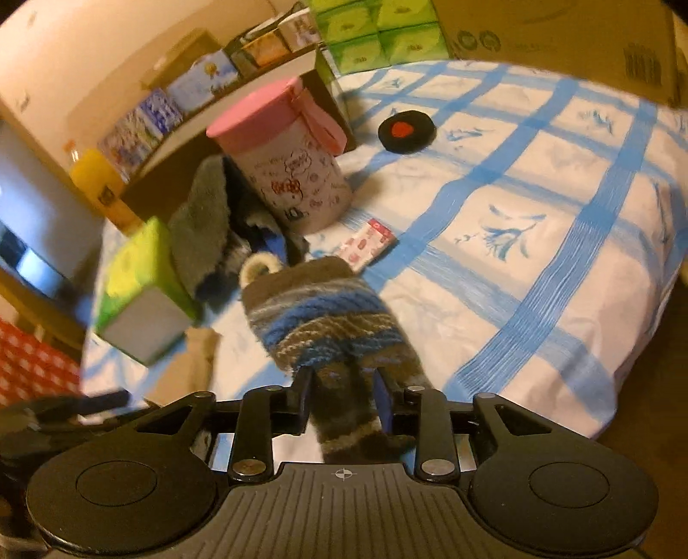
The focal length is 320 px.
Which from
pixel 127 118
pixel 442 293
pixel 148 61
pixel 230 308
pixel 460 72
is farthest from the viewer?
pixel 148 61

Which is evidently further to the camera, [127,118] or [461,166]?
[127,118]

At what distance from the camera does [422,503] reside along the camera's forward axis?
47 mm

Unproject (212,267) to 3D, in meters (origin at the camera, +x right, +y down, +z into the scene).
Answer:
(-0.125, -0.029, 0.291)

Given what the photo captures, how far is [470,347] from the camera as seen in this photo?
0.187 meters

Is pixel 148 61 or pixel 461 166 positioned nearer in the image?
pixel 461 166

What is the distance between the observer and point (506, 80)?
0.336 meters

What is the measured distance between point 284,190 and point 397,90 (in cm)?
32.6

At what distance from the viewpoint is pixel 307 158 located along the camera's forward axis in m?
0.259

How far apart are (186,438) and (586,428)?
0.659ft

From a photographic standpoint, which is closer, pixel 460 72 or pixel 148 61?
pixel 460 72

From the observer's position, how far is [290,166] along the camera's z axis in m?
0.256

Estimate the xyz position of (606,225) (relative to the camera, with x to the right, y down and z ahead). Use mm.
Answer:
(198, -54, 175)

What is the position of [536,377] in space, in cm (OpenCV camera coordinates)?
(11.1, 4.6, 15.6)

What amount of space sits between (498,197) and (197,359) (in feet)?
0.971

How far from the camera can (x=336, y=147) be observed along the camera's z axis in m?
0.263

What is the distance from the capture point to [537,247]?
199mm

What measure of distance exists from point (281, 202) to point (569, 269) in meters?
0.245

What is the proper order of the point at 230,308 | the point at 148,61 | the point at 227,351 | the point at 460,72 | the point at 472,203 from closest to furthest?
the point at 472,203, the point at 227,351, the point at 230,308, the point at 460,72, the point at 148,61

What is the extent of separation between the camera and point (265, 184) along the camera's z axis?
267 millimetres

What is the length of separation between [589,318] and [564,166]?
0.157m

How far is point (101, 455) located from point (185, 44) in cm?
182.6

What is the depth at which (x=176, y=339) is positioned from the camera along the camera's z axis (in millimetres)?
310
